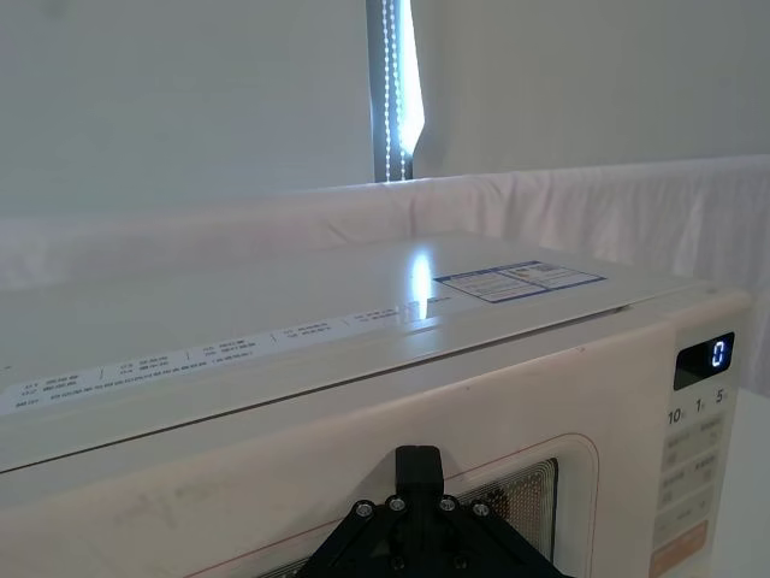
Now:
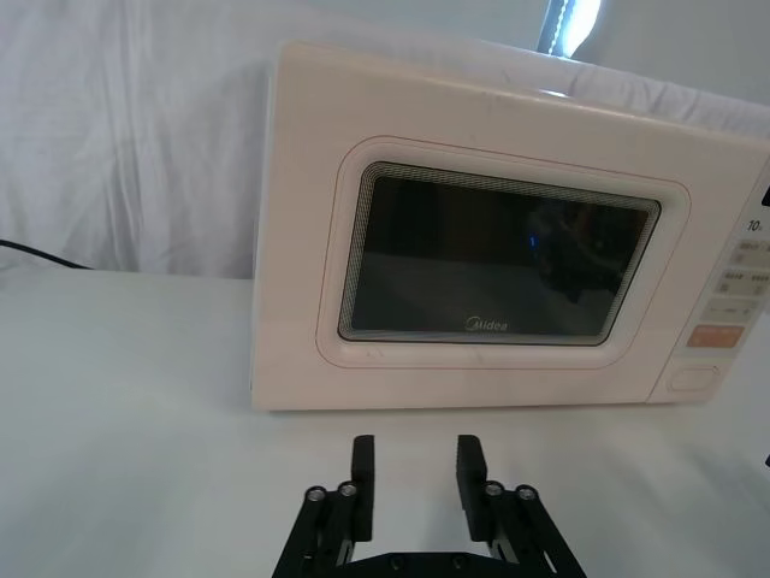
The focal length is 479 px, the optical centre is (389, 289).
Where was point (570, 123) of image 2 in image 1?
[344, 451]
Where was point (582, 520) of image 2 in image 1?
out of view
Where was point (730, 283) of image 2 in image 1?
[673, 488]
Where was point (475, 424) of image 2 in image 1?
out of view
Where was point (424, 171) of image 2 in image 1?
out of view
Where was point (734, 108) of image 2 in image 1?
[592, 178]
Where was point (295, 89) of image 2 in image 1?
out of view
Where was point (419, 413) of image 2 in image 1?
out of view
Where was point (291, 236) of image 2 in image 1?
out of view
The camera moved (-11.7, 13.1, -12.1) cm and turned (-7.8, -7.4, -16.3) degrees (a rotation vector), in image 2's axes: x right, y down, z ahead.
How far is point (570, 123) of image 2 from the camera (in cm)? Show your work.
Same point in image 1: (344, 451)
Lens distortion: small
Without the rotation = (344, 451) rotated by (7.8, 7.4, 16.3) degrees = (373, 371)
Parallax in y = 371 - 123 = 248 px
Pixels from centre = 371 - 289 = 82 px
Depth = (focal length * move down - pixels from centre * move ahead) / parallax = (479 * 13.1 - 82 * (-12.1)) / 248 = (6274.9 - (-992.2)) / 248 = 7267.1 / 248 = 29.3 cm
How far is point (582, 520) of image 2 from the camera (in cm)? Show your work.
Same point in image 1: out of view, so can't triangulate
Depth by eye ~ 31.4 cm
